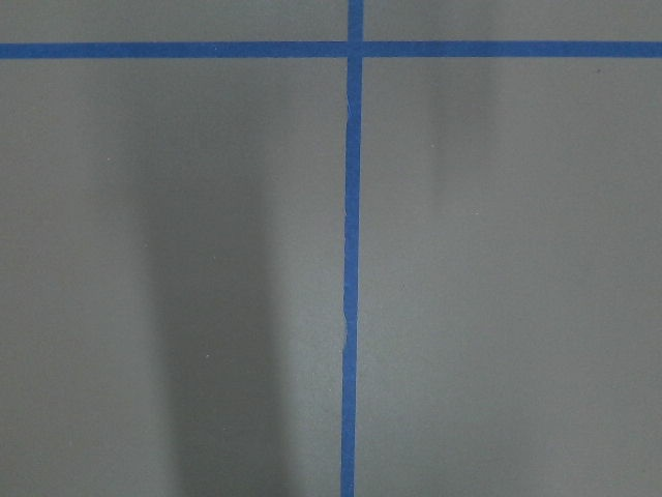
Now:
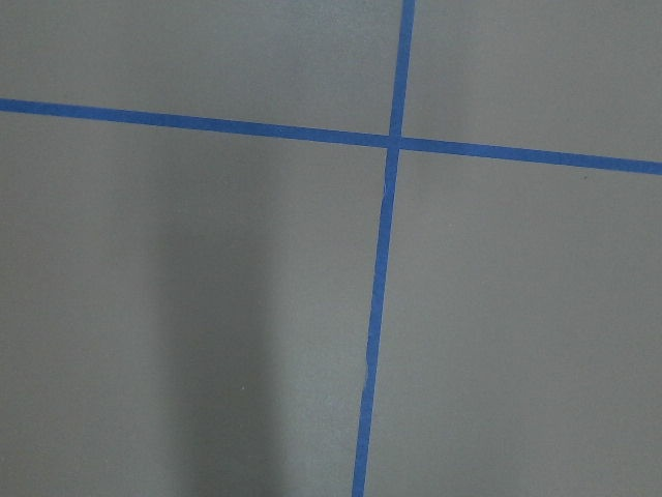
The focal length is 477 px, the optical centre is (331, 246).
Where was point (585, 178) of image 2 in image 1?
[599, 72]
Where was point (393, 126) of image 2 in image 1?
[352, 28]
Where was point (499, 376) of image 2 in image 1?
[502, 321]
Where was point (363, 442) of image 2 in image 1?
[349, 406]
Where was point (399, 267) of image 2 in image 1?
[374, 203]
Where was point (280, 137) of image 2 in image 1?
[216, 56]
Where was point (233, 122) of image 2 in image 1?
[157, 44]
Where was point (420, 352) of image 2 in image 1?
[407, 301]
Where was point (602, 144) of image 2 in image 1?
[619, 25]
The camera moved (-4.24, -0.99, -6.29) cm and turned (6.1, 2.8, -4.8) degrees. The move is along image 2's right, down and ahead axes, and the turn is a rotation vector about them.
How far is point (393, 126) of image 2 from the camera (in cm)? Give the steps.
Same point in image 1: (352, 28)
Lens distortion: small
Corrected for the turn = (352, 28) rotated by (-6.1, -2.8, 4.8) degrees = (344, 88)
Disparity in x = 344 - 393 = -49 px
Pixels from centre = 344 - 331 = 13 px
Depth = (focal length · move right - pixels from centre · move ahead) / disparity = (477 · (-4.24) - 13 · (-6.29)) / (-49) = (-2022.48 - (-81.77)) / (-49) = -1940.71 / (-49) = 39.6 cm
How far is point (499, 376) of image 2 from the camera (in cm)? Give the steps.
Same point in image 1: (502, 321)
Lens distortion: small
Corrected for the turn = (502, 321) rotated by (-6.1, -2.8, 4.8) degrees = (471, 386)
Disparity in x = 471 - 499 = -28 px
Pixels from centre = 471 - 331 = 140 px
Depth = (focal length · move right - pixels from centre · move ahead) / disparity = (477 · (-4.24) - 140 · (-6.29)) / (-28) = (-2022.48 - (-880.6)) / (-28) = -1141.88 / (-28) = 40.8 cm
